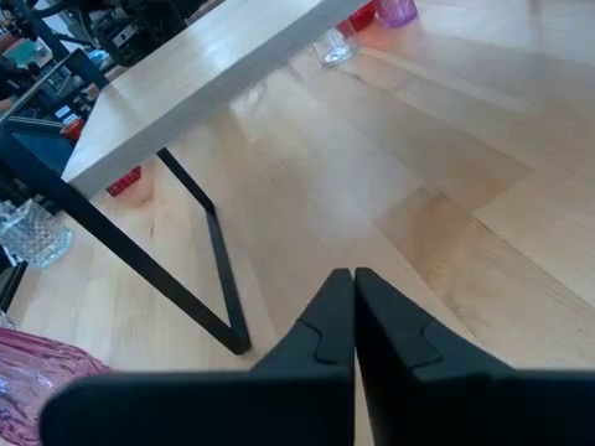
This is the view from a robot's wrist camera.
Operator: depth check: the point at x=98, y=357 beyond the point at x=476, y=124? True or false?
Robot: True
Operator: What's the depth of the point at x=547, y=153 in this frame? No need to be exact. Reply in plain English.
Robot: 237 millimeters from the camera.
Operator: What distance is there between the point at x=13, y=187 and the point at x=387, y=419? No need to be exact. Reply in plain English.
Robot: I'd say 788 millimeters.
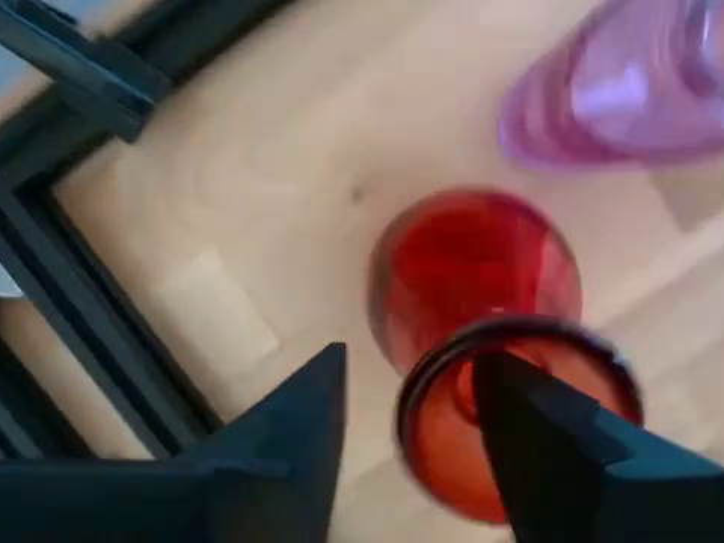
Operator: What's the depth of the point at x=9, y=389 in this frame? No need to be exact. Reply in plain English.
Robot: 181 millimeters from the camera.
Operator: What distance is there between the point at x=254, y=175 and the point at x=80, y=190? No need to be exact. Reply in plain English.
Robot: I'd say 67 millimeters.
